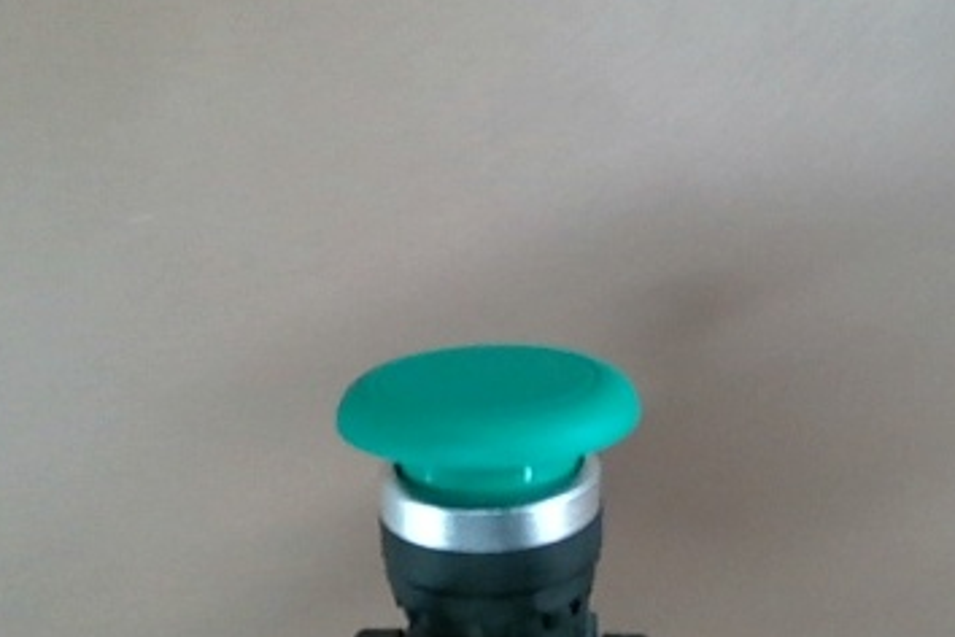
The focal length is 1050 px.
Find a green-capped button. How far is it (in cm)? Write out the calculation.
Position in the image: (495, 422)
Edges: (338, 426), (635, 426)
Size in the image = 635 - 338 = 297 px
Actual size ≈ 3.7 cm
Distance = focal length · actual size / size in the image = 1050 · 3.7 / 297 = 13.1 cm
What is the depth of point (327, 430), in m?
0.365
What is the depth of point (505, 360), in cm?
14.6
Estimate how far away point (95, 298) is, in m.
0.366
